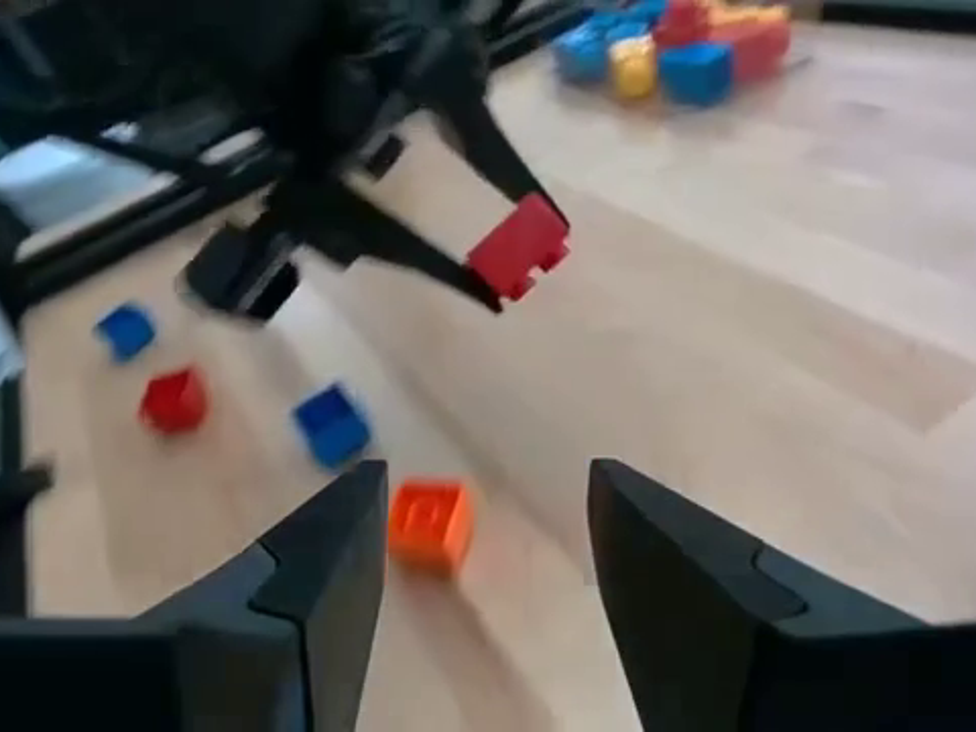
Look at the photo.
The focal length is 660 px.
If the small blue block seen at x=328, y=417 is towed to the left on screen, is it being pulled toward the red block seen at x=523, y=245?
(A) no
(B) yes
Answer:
(A)
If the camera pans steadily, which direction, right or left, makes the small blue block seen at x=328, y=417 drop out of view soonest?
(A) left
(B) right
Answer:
(B)
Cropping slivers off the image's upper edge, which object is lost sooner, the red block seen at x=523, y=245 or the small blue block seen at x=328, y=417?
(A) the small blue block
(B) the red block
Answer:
(B)
